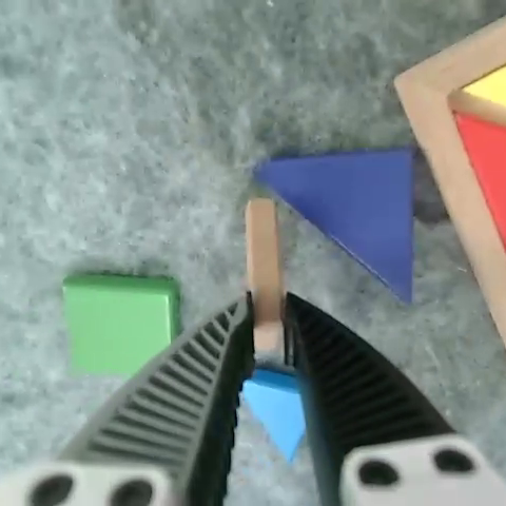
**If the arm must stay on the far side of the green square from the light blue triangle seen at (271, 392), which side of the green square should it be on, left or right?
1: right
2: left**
2

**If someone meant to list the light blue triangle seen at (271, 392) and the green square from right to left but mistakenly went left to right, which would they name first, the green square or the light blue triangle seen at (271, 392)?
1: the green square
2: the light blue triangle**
1

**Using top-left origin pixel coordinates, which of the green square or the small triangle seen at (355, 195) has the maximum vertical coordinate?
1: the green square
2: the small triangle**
1

